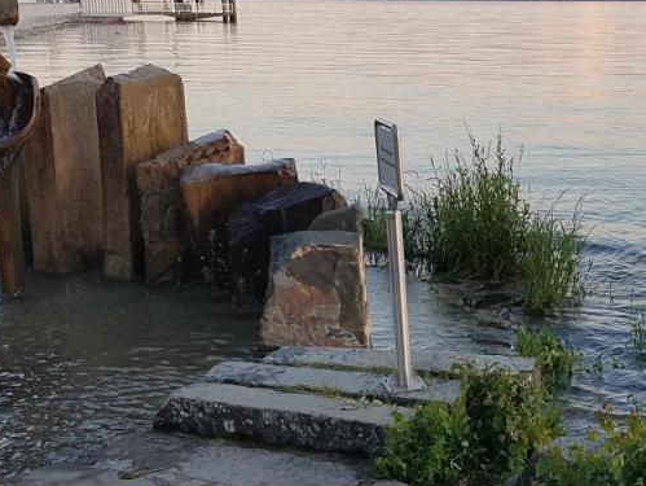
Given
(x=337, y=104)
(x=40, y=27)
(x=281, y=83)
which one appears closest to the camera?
(x=337, y=104)

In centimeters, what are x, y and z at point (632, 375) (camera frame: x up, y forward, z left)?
(-113, 1012, -266)

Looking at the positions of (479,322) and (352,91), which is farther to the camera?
(352,91)

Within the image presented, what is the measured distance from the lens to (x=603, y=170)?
2257 cm

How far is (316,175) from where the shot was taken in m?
20.5

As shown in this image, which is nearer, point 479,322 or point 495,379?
point 495,379

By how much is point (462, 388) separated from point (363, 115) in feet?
79.3

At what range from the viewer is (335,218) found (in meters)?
10.4

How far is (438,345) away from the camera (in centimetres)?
1063

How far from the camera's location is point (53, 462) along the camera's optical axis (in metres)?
7.11

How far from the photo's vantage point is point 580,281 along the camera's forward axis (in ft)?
43.6

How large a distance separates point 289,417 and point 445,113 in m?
25.1

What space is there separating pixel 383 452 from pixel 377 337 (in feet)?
14.8

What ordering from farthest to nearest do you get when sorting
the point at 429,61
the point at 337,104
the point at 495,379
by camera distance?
the point at 429,61 → the point at 337,104 → the point at 495,379

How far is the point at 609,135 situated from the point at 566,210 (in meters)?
9.78

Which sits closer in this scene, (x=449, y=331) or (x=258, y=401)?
(x=258, y=401)

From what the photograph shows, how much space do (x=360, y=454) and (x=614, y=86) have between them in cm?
3602

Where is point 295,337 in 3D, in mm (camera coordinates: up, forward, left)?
(-753, 9664, 211)

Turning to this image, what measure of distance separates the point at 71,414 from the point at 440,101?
27.0 m

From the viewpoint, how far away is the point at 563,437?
730cm

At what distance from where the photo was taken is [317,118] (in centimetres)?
2992

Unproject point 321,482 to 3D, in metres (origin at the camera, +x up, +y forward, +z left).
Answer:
(-1.23, 6.16, 0.01)

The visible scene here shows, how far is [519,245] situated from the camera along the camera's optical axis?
13.1 meters
